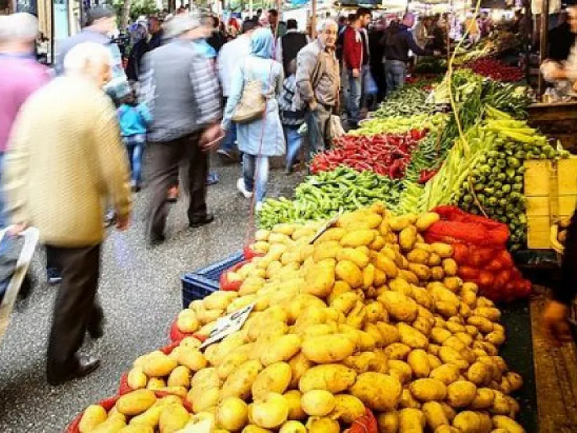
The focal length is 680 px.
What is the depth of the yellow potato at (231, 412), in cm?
208.4
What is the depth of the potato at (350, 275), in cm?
274.6
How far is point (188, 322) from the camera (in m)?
3.17
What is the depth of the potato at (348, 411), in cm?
207.6
